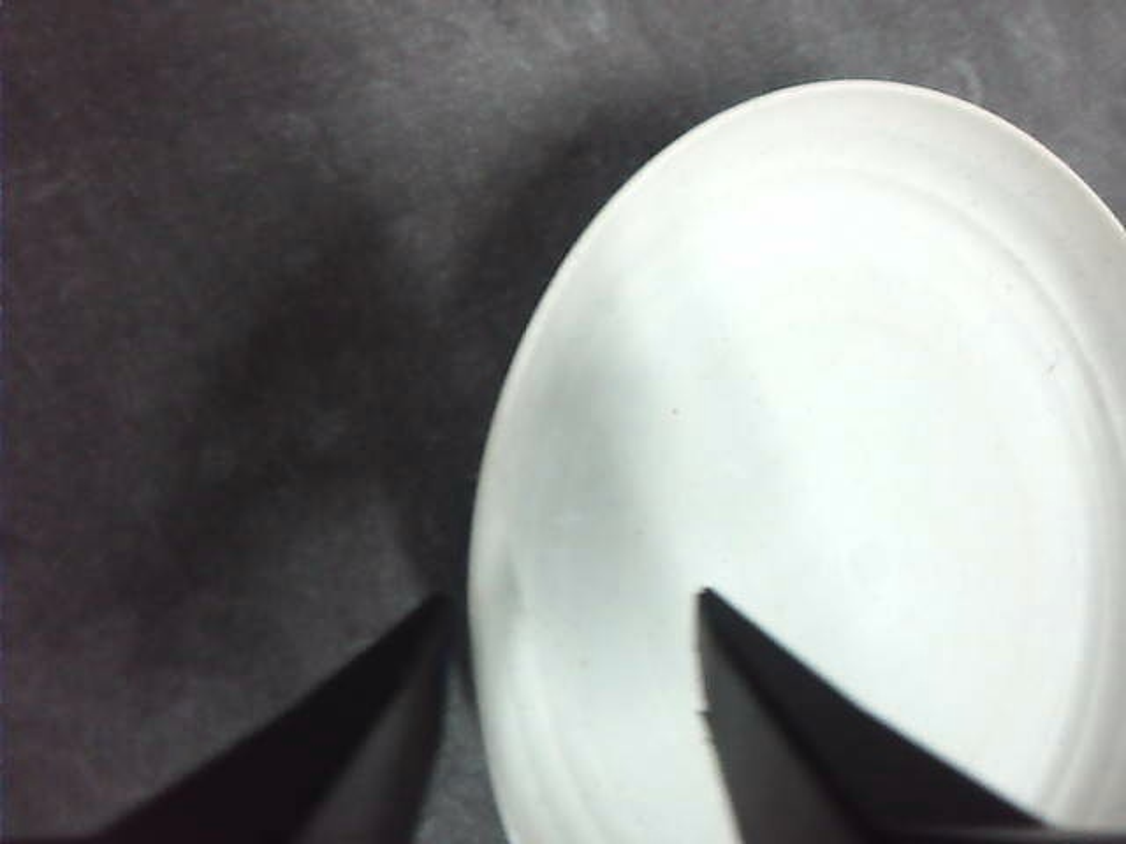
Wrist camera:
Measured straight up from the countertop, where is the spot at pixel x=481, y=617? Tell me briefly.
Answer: Measured up from the countertop, the spot at pixel x=481, y=617 is at 0.022 m.
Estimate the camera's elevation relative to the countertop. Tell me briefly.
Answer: The camera is 0.166 m above the countertop.
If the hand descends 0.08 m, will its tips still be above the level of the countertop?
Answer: No.
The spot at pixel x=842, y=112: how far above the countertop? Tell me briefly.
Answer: Relative to the countertop, the height of the spot at pixel x=842, y=112 is 0.021 m.
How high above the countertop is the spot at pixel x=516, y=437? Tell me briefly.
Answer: Measured up from the countertop, the spot at pixel x=516, y=437 is at 0.019 m.
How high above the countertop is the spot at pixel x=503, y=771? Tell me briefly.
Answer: Relative to the countertop, the height of the spot at pixel x=503, y=771 is 0.021 m.
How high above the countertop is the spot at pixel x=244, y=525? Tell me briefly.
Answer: Measured up from the countertop, the spot at pixel x=244, y=525 is at 0.000 m.
